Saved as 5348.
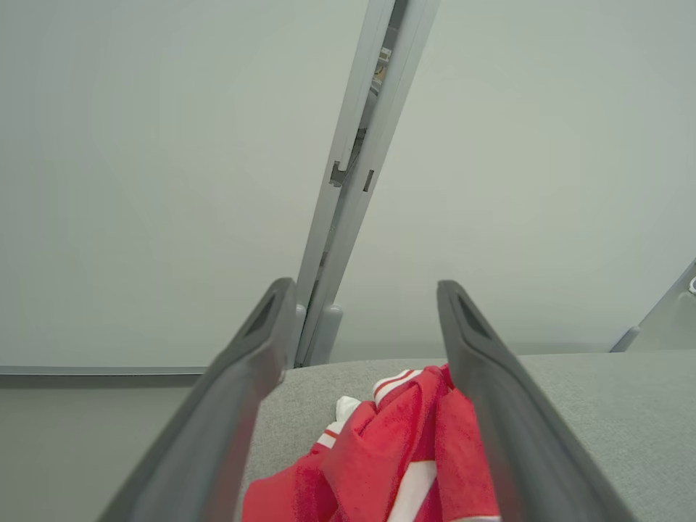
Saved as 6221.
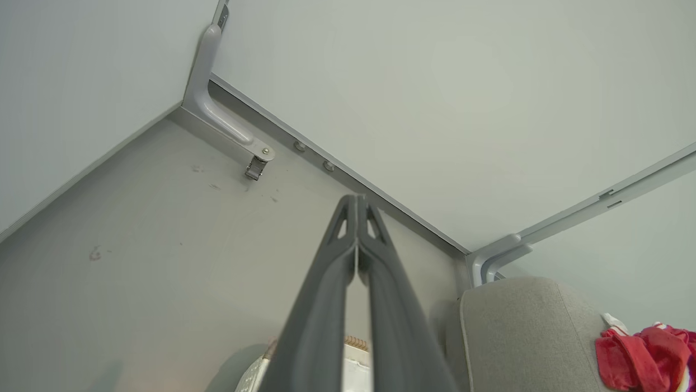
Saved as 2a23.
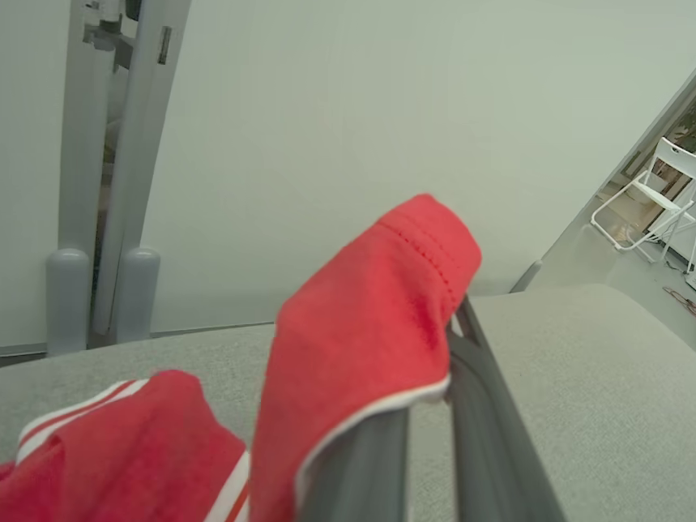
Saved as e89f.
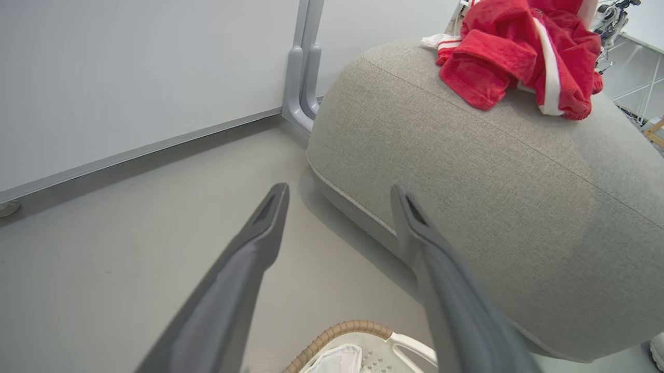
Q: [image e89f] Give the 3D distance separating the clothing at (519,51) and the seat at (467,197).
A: 17.6 centimetres
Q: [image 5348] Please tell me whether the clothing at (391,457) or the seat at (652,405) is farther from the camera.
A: the seat
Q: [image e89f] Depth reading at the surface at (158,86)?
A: 41.3 centimetres
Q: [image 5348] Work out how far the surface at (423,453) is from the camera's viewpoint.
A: 21.0 centimetres
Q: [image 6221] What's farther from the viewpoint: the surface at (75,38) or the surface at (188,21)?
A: the surface at (188,21)
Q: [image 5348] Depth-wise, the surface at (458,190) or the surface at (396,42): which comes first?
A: the surface at (396,42)
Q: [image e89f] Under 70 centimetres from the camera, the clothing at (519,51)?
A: yes
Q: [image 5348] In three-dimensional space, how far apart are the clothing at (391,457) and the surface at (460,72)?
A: 49.4 centimetres
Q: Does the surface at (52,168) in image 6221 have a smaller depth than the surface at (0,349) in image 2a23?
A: yes
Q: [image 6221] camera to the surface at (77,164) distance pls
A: 34.5 centimetres
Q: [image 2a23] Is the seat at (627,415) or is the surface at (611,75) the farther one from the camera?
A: the surface at (611,75)
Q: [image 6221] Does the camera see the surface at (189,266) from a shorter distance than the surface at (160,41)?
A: no
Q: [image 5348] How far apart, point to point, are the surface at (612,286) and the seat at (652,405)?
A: 46.6 centimetres
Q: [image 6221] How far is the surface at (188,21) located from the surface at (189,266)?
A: 38.8 centimetres
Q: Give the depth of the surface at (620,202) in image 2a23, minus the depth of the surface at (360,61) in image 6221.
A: 235.7 centimetres
